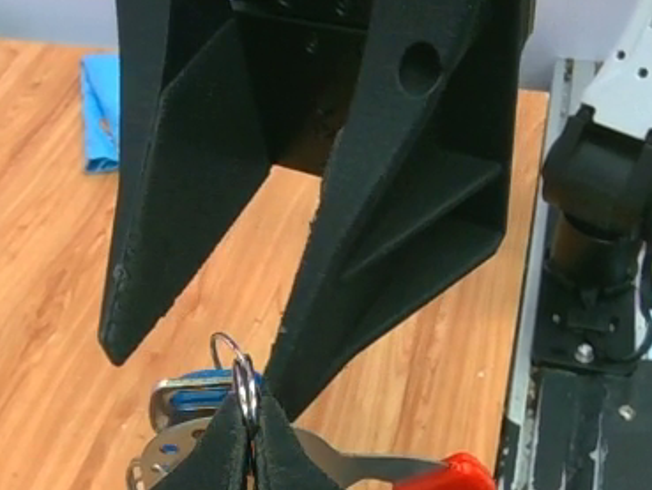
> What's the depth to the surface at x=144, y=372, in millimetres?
567 mm.
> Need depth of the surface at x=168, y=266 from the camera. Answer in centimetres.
18.3 cm.
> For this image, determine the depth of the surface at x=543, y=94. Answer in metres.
0.810 m.
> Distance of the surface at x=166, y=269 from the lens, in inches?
7.2 in.
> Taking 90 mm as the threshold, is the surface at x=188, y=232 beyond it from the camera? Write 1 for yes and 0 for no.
1
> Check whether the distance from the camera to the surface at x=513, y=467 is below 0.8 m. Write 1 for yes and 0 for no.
1
